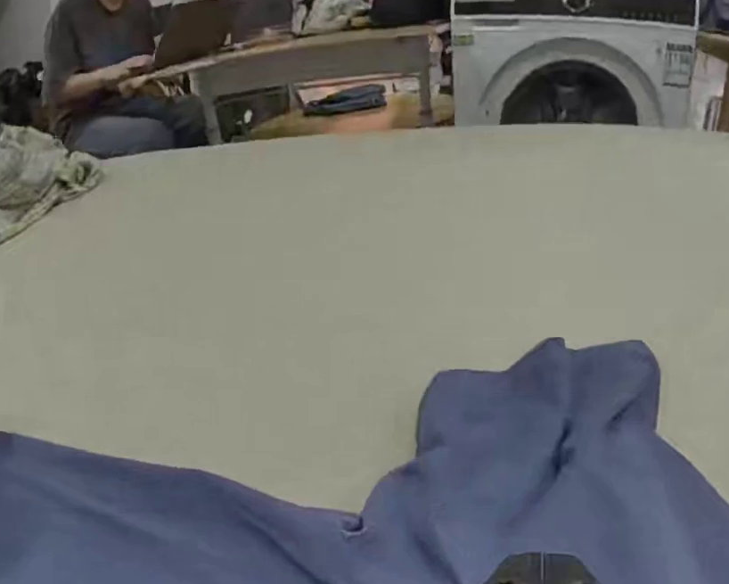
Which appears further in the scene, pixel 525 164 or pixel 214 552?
pixel 525 164

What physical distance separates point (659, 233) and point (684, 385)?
0.728 ft

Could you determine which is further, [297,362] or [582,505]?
[297,362]

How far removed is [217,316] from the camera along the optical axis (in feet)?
1.356

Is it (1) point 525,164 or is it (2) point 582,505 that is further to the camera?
(1) point 525,164

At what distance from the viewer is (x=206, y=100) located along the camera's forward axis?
1652mm

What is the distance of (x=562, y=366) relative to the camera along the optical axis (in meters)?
0.251

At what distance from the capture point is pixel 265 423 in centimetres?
29.6

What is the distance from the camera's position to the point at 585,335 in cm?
30.8

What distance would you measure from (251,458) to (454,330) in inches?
6.15

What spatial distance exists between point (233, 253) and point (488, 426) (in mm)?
354

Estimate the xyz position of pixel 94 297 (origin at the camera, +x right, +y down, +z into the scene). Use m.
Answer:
(-0.287, 0.000, 0.499)

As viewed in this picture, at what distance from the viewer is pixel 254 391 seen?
323mm

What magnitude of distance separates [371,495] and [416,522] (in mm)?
29

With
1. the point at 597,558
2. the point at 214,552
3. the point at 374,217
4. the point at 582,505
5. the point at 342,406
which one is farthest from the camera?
the point at 374,217

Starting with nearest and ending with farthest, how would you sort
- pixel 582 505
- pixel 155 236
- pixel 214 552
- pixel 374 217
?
pixel 582 505 → pixel 214 552 → pixel 374 217 → pixel 155 236

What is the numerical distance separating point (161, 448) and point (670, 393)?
30.7 cm

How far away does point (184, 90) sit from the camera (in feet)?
5.334

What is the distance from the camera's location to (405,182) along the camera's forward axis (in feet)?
2.044

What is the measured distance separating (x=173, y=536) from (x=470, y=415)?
0.551 feet

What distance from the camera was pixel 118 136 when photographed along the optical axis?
4.939ft

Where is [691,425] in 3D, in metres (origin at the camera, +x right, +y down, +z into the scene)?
(0.171, 0.072, 0.223)

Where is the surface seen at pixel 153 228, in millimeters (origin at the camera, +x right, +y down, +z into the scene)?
(-278, -83, 639)
